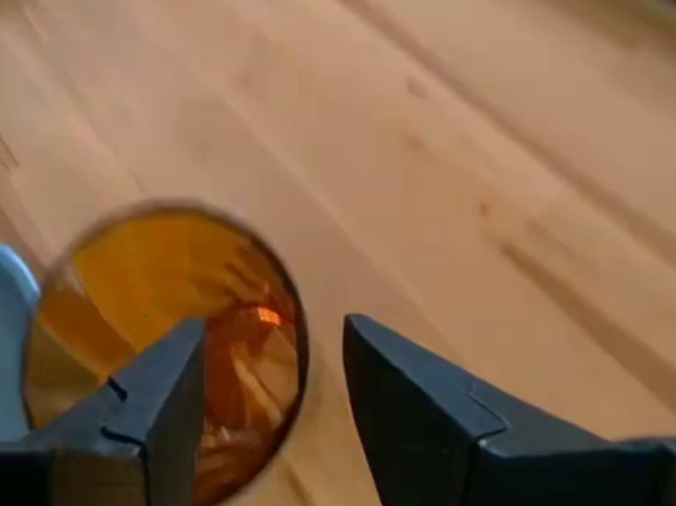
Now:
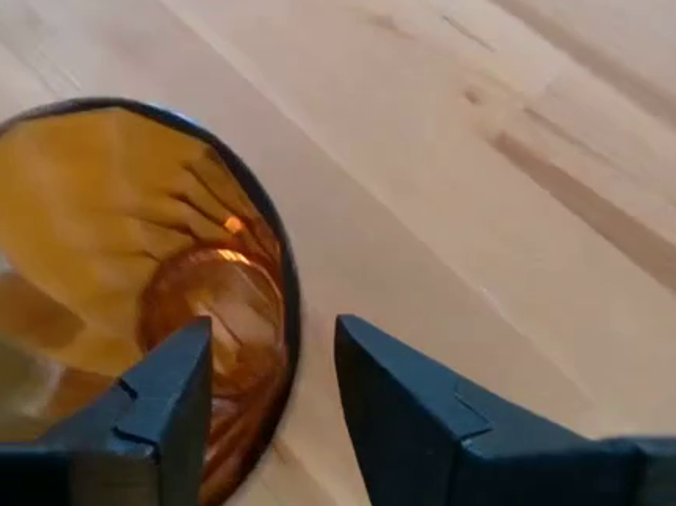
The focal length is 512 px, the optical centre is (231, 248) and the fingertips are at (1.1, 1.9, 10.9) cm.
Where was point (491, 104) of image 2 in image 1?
[500, 217]
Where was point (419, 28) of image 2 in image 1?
[443, 150]
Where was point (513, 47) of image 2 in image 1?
[520, 171]
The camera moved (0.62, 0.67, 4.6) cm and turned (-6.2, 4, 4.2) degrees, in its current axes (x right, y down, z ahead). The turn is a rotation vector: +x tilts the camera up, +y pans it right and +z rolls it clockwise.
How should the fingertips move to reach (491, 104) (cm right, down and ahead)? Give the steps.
Match in image 1: (500, 217)
Lens distortion: small
With the camera's turn undone = (500, 217) rotated by (6.2, -4, -4.2) degrees = (454, 145)
Shift in y = 145 - 104 = 41 px
Pixels from centre = 145 - 248 = -103 px
Depth = (focal length × move down - pixels from centre × move ahead) / shift = (512 × 0.67 - (-103) × 4.6) / 41 = (343.04 - (-473.8)) / 41 = 816.84 / 41 = 19.9 cm
Right of the camera = (x - centre x) × depth / focal length = (491 - 231) × 19.9 / 512 = 10.1 cm
Down from the camera = (y - centre y) × depth / focal length = (104 - 248) × 19.9 / 512 = -5.6 cm
From the fingertips = (right, down, depth) - fingertips = (10.1, -5.6, 19.9) - (1.1, 1.9, 10.9) = (9.0, -7.5, 9.0) cm
Is that point where the fingertips would close? no
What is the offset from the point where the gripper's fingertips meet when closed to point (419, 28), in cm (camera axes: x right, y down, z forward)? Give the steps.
Match in image 1: (443, 150)
Lens distortion: small
With the camera's turn undone = (443, 150) rotated by (6.2, -4, -4.2) degrees = (398, 80)
Shift in y = 80 - 28 = 52 px
Pixels from centre = 80 - 248 = -168 px
Depth = (focal length × move down - pixels from centre × move ahead) / shift = (512 × 0.67 - (-168) × 4.6) / 52 = (343.04 - (-772.8)) / 52 = 1115.84 / 52 = 21.5 cm
Right of the camera = (x - centre x) × depth / focal length = (419 - 231) × 21.5 / 512 = 7.9 cm
Down from the camera = (y - centre y) × depth / focal length = (28 - 248) × 21.5 / 512 = -9.2 cm
From the fingertips = (right, down, depth) - fingertips = (7.9, -9.2, 21.5) - (1.1, 1.9, 10.9) = (6.8, -11.1, 10.6) cm
Is that point where the fingertips would close? no
